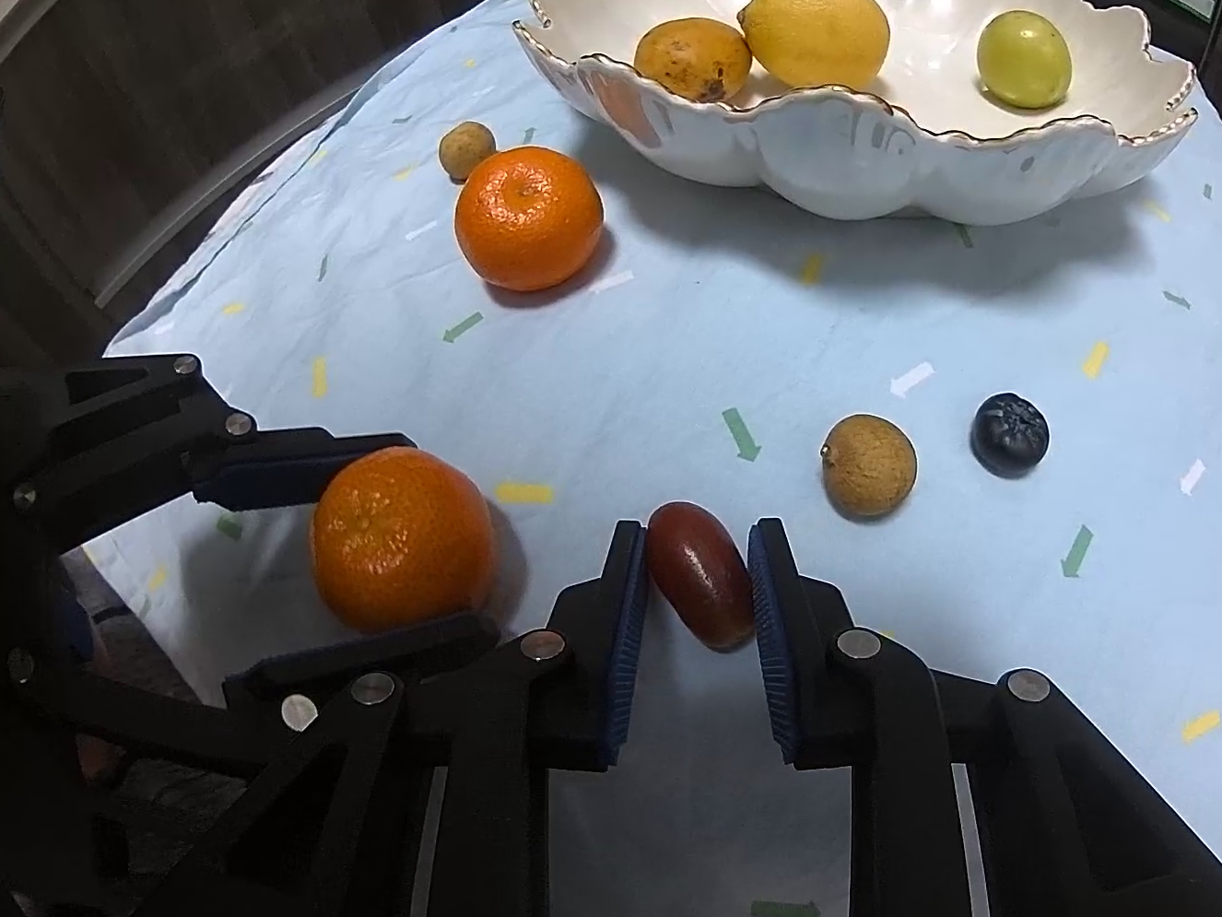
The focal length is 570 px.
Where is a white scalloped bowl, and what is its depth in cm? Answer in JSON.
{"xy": [874, 158], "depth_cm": 12.4}
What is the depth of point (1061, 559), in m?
0.12
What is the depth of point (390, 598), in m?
0.10
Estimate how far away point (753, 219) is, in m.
0.19
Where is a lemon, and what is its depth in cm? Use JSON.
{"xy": [817, 30], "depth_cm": 18.4}
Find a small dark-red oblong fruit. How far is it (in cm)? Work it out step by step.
Position in the image: (699, 573)
Opposite edges: (667, 602), (737, 549)
Size in the image = √((737 − 667)² + (602 − 549)²) = 88 px
Physical size ≈ 1.8 cm
Distance = focal length × physical size / size in the image = 570 × 1.8 / 88 = 11.7 cm
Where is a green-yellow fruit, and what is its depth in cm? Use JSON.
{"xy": [1025, 58], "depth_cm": 18.9}
